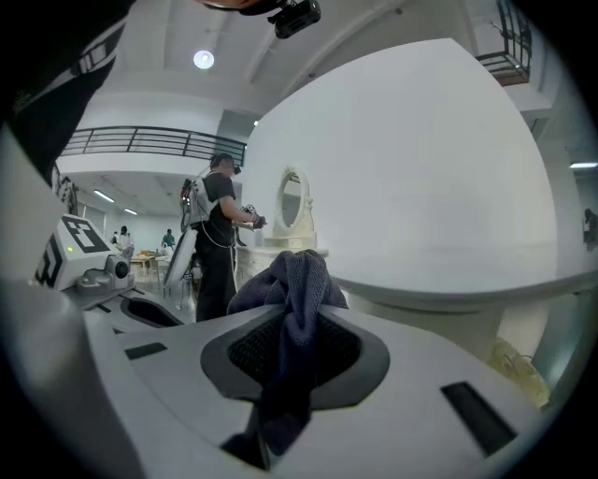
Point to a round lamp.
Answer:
[204,61]

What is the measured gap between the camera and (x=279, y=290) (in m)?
0.099

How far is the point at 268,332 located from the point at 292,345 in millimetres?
21

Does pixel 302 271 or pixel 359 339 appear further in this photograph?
pixel 302 271

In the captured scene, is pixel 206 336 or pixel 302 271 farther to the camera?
pixel 302 271

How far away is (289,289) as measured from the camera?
3.85 inches

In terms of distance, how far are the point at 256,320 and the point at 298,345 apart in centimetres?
3.2

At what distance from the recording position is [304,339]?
78 mm

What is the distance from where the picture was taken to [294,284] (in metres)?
0.097

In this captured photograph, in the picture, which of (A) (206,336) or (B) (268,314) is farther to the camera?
(B) (268,314)

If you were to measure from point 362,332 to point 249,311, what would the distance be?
7.0 centimetres

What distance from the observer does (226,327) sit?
0.203ft

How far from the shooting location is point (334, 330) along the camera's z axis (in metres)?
0.071

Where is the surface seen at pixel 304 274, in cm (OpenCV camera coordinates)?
(0.4, 2.7, 10.1)

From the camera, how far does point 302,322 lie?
8.7 centimetres

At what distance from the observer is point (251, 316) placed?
77mm

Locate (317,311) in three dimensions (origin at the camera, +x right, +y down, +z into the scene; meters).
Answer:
(0.013, 0.049, 0.088)

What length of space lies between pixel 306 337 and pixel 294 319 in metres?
0.014
